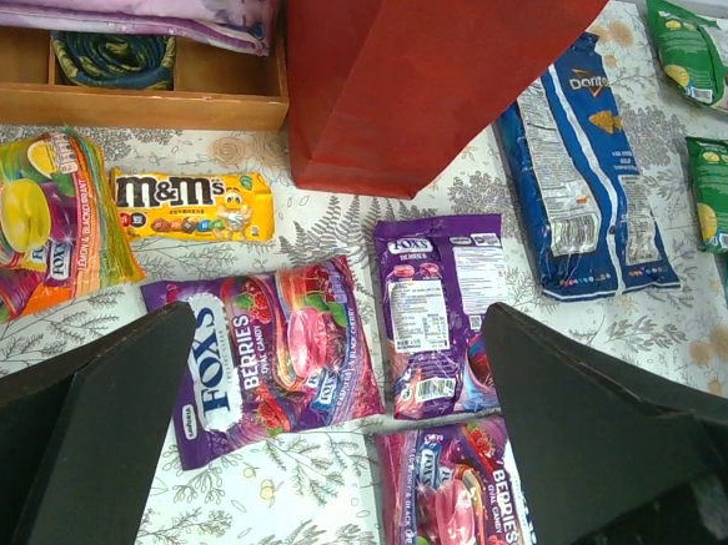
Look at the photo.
For alignment with the wooden box @ [110, 104], what lateral step should the arm take?
176 millimetres left, approximately.
Would moving the gripper 100 millimetres in its pointing direction leave it still before the wooden box @ [110, 104]?
yes
